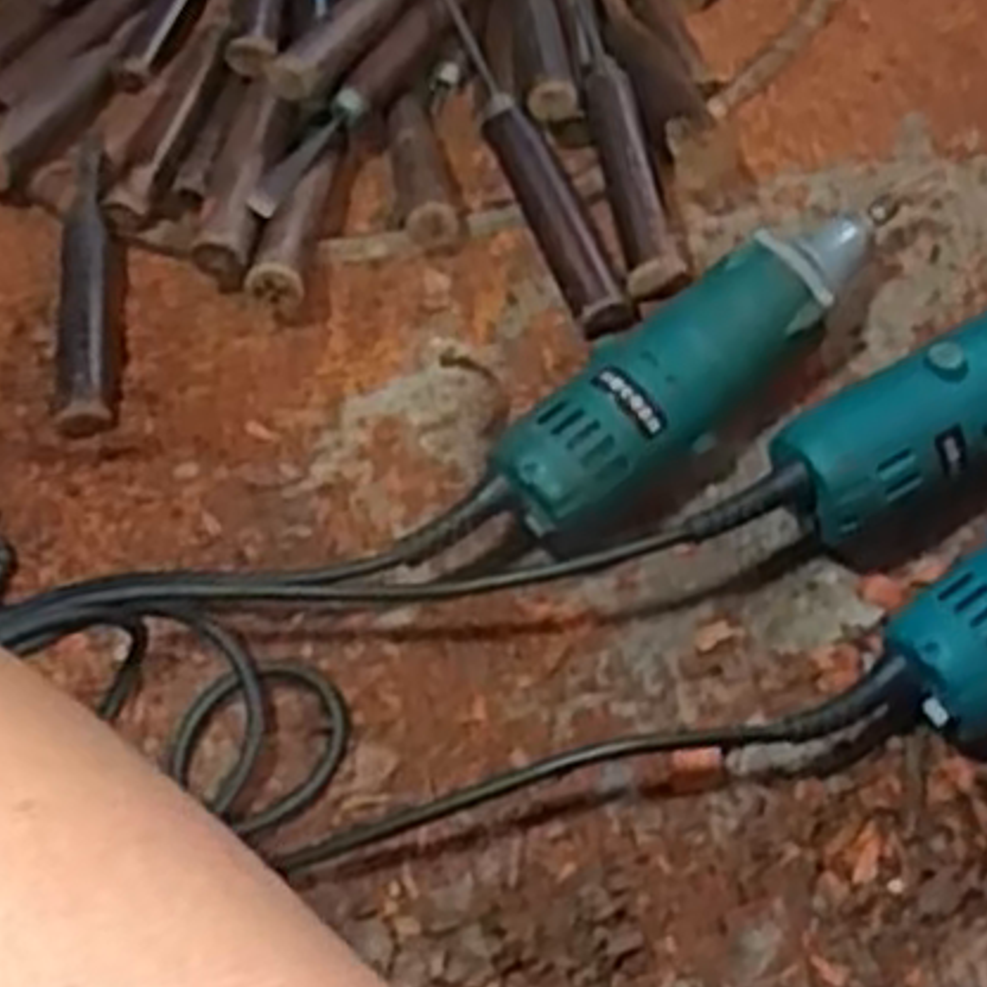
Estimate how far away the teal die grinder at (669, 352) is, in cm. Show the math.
Edge pixels: (518, 515), (889, 202)
True size ~ 19.5 cm
Size in pixels = sqrt((889 - 518)**2 + (515 - 202)**2) = 485 px
Focal length ~ 1580 px
Depth = focal length * true size / size in pixels = 1580 * 19.5 / 485 = 63.5 cm
